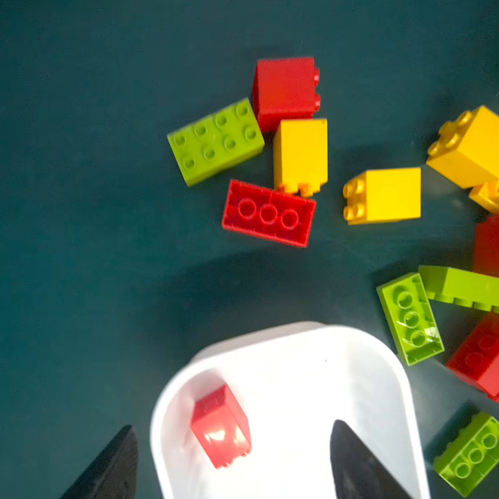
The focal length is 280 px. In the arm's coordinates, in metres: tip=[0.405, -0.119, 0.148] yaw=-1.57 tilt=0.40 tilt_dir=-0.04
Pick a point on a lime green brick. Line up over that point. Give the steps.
Lime green brick: pixel (465, 288)
Where the gripper would land: (228, 347)
Error right in the picture ≈ 0.176 m
Error up in the picture ≈ 0.028 m
Picture right, in the arm's axes = (cos(yaw), sin(yaw)) = (cos(-1.57), sin(-1.57)) = (0.001, -1.000)
Picture up, in the arm's axes = (-sin(yaw), cos(yaw)) = (1.000, 0.001)
Move = error right × picture right + error up × picture up = 0.176 × (0.001, -1.000) + 0.028 × (1.000, 0.001) = (0.028, -0.176) m
Goal = tip + move = (0.405, -0.119) + (0.028, -0.176) = (0.433, -0.295) m
Length of the move = √(0.028² + (-0.176)²) = 0.178 m
Lined up before moving (within 0.02 m)? 0.178 ≥ 0.02, so no
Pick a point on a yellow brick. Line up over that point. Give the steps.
Yellow brick: pixel (474, 151)
Where the gripper would land: (228, 347)
Error right in the picture ≈ 0.175 m
Error up in the picture ≈ 0.120 m
Picture right, in the arm's axes = (cos(yaw), sin(yaw)) = (cos(-1.57), sin(-1.57)) = (0.001, -1.000)
Picture up, in the arm's axes = (-sin(yaw), cos(yaw)) = (1.000, 0.001)
Move = error right × picture right + error up × picture up = 0.175 × (0.001, -1.000) + 0.120 × (1.000, 0.001) = (0.120, -0.175) m
Goal = tip + move = (0.405, -0.119) + (0.120, -0.175) = (0.525, -0.294) m
Length of the move = √(0.120² + (-0.175)²) = 0.212 m
Lined up before moving (within 0.02 m)? 0.212 ≥ 0.02, so no
